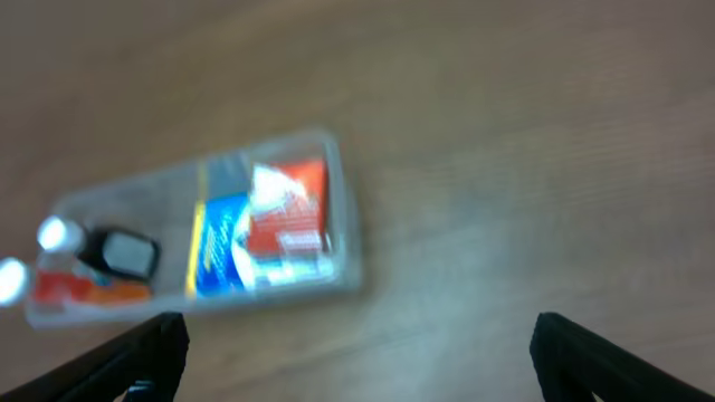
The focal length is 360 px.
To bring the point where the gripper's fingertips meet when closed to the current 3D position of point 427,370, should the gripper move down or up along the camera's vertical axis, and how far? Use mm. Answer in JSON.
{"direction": "down", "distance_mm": 113}

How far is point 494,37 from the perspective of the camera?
429 mm

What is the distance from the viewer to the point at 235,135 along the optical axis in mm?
489

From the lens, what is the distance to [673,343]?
0.272 meters

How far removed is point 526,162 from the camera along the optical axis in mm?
358

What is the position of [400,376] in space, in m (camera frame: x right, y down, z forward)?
(0.041, 0.156, 0.318)

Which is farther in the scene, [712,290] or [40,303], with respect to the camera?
[40,303]

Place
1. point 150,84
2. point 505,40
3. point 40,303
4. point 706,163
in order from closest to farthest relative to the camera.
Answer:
point 706,163 < point 40,303 < point 505,40 < point 150,84

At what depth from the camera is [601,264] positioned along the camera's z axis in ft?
1.003

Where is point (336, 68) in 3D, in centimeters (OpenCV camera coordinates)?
(-2.3, -17.5, 48.4)

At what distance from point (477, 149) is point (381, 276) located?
166 mm

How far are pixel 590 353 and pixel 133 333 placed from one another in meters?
0.095

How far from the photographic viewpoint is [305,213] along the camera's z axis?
0.322 m

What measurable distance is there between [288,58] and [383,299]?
365 millimetres

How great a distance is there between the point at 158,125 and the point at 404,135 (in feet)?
1.244

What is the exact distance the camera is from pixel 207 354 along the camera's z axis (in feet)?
1.240

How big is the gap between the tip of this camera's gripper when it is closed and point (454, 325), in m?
0.255

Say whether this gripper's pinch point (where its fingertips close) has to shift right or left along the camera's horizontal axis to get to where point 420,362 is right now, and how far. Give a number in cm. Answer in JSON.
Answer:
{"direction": "right", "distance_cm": 5.8}

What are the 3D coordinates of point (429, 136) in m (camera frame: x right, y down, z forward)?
(0.083, -0.070, 0.402)

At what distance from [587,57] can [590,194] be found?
16.1 centimetres

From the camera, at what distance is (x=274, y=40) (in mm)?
543

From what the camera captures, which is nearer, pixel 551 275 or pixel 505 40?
pixel 551 275

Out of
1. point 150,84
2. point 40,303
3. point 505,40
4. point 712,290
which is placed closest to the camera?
point 712,290

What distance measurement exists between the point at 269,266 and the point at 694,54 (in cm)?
46.0

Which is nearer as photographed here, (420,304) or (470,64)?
(420,304)

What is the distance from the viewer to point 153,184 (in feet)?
1.218

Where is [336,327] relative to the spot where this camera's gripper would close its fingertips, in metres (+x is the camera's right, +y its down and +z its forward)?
(-0.017, 0.089, 0.256)
